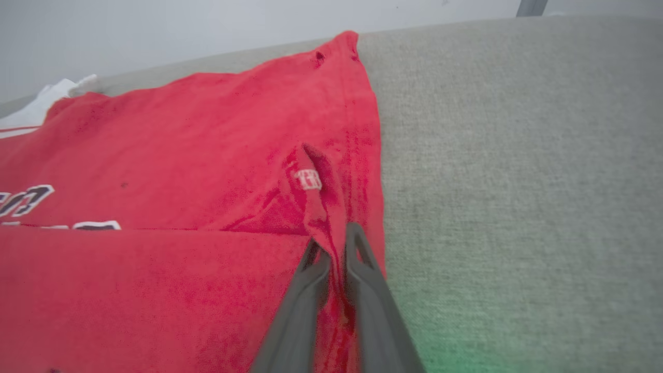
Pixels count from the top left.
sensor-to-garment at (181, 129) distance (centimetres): 17
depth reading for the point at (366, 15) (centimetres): 38
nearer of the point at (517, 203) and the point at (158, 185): point at (517, 203)
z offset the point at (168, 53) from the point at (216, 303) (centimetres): 34
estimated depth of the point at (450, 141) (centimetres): 15
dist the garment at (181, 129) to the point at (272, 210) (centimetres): 10
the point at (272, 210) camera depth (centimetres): 12
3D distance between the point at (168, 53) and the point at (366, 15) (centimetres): 35
